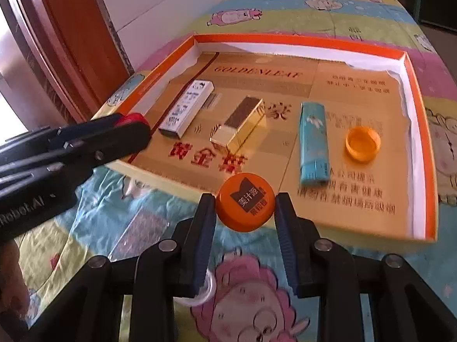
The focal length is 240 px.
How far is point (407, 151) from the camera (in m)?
0.17
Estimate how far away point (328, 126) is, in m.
0.21
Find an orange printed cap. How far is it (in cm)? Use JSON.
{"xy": [244, 207], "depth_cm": 11.0}
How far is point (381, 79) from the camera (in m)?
0.24
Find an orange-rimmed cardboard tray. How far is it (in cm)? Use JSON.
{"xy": [420, 115], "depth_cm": 16.9}
